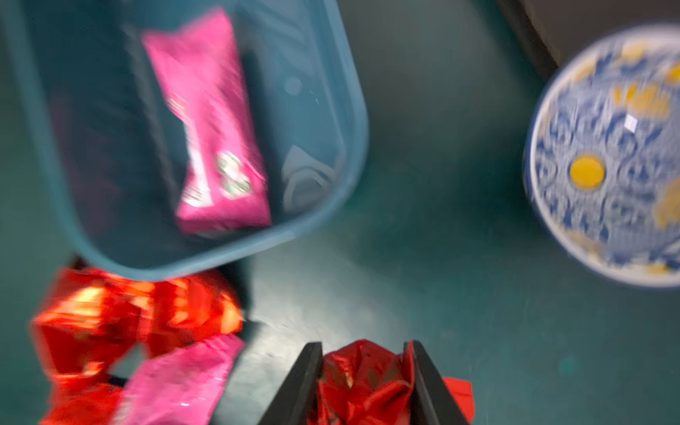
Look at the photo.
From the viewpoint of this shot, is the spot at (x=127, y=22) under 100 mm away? no
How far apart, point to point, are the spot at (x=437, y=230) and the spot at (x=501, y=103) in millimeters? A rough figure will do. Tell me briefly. roughly 100 mm
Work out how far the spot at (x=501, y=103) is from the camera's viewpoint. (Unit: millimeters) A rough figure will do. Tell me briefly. That's 190 mm.
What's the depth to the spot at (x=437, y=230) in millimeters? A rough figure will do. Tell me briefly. Estimated at 190 mm.
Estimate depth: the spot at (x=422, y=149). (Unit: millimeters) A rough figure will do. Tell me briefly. The camera is 194 mm from the spot at (x=422, y=149).
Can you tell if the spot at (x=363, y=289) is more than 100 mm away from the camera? yes
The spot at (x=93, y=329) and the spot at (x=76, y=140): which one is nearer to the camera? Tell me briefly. It looks like the spot at (x=76, y=140) is nearer.
